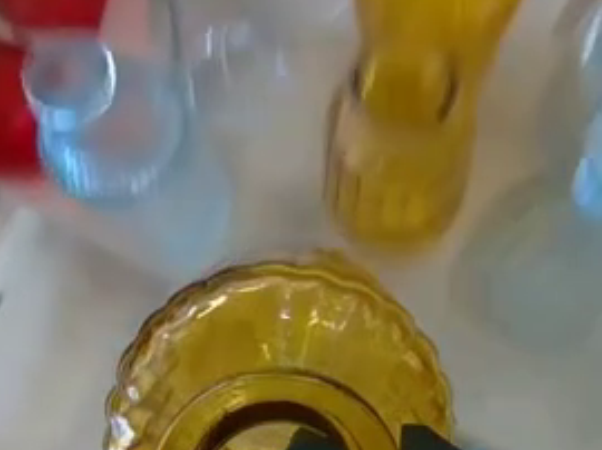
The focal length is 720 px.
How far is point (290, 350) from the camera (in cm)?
11.3
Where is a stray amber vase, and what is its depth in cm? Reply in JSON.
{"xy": [400, 114], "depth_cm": 24.6}
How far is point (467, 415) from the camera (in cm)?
33.1
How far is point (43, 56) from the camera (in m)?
0.24
